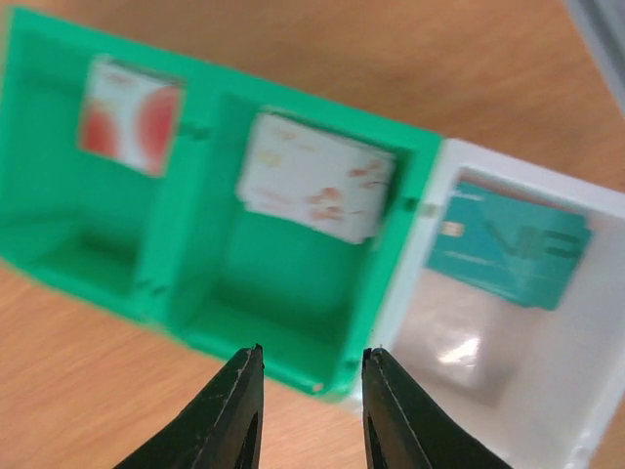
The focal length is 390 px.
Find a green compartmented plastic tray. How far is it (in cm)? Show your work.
Position in the image: (168, 251)
Edge pixels: (149, 323), (228, 70)
Size in pixels = √((228 - 149)² + (323 - 70)²) = 265 px
Actual size ≈ 14.4 cm
Depth = focal length × actual size / size in pixels = 390 × 14.4 / 265 = 21.2 cm
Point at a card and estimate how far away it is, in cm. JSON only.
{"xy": [131, 106], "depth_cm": 25.5}
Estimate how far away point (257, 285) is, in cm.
28.3
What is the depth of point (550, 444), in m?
0.202
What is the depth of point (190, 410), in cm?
6.3
